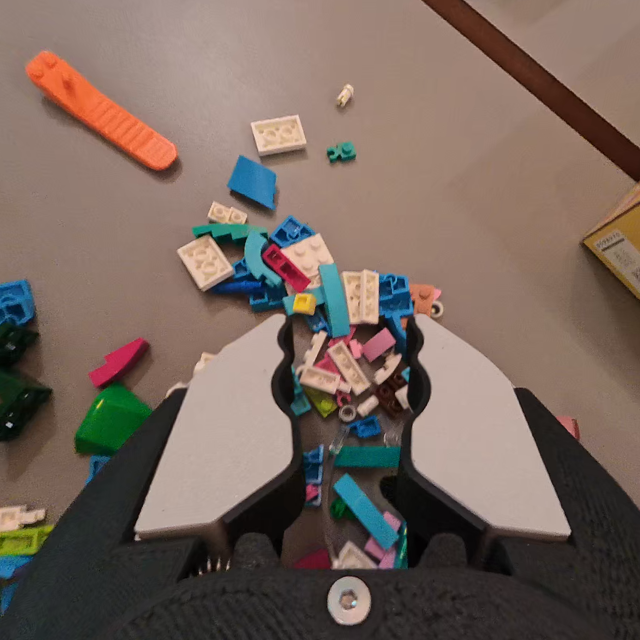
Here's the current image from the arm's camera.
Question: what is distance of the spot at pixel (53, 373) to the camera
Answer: About 16.6 cm from the camera.

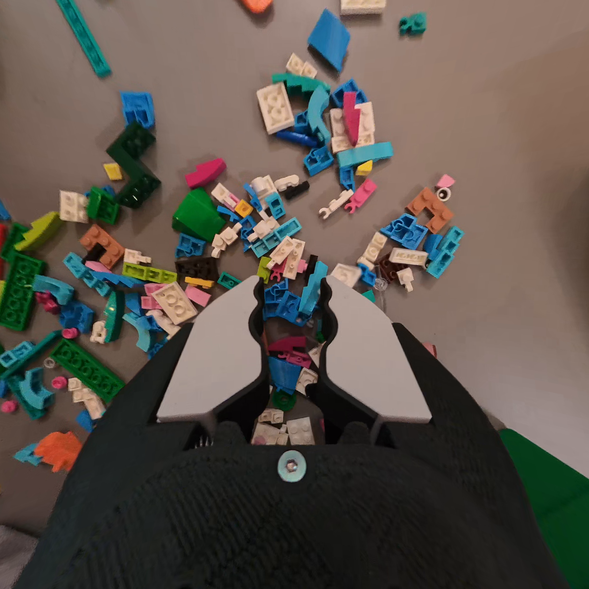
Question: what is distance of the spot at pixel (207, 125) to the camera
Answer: About 14.7 cm from the camera.

